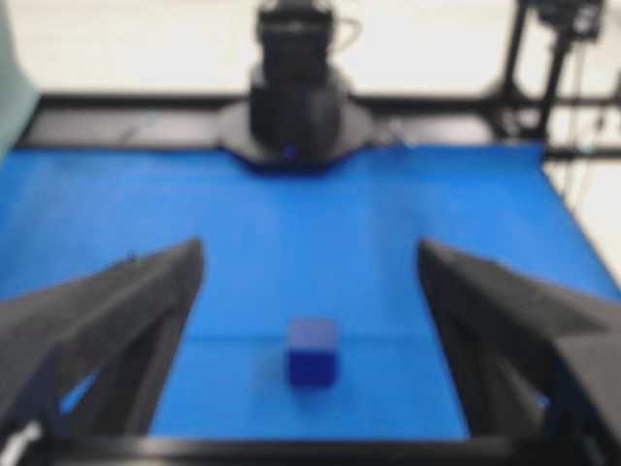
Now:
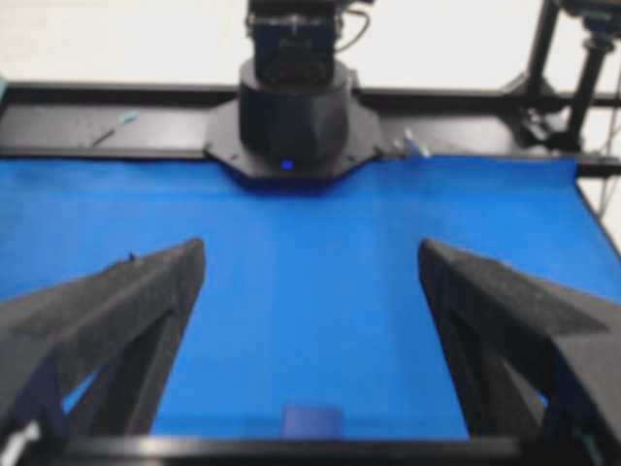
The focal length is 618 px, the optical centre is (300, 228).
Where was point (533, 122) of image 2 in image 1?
[506, 120]
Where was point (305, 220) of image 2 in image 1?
[306, 198]
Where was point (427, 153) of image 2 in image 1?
[412, 144]
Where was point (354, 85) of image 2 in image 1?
[350, 90]
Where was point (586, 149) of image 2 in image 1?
[551, 142]
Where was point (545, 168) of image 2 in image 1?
[515, 155]
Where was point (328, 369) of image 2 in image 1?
[327, 308]
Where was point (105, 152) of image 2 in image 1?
[131, 145]
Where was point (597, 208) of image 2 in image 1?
[560, 191]
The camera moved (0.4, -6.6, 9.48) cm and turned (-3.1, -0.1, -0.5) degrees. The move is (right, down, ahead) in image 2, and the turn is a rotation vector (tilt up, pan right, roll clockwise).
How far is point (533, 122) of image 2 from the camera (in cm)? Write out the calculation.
In image 1: (506, 120)
Lens distortion: small
Corrected for the turn = (506, 120) rotated by (3.1, 0.1, 0.5) degrees = (511, 87)
Shift in y = 87 - 122 = -35 px
Pixels from centre = 87 - 228 = -141 px
Depth = (focal length × move down - pixels from centre × move ahead) / shift = (618 × (-6.6) - (-141) × 9.48) / (-35) = (-4078.8 - (-1336.68)) / (-35) = -2742.12 / (-35) = 78.3 cm
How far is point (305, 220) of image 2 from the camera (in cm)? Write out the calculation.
In image 1: (306, 198)
Lens distortion: small
Corrected for the turn = (306, 198) rotated by (3.1, 0.1, 0.5) degrees = (308, 164)
Shift in y = 164 - 220 = -56 px
Pixels from centre = 164 - 228 = -64 px
Depth = (focal length × move down - pixels from centre × move ahead) / shift = (618 × (-6.6) - (-64) × 9.48) / (-56) = (-4078.8 - (-606.72)) / (-56) = -3472.08 / (-56) = 62.0 cm
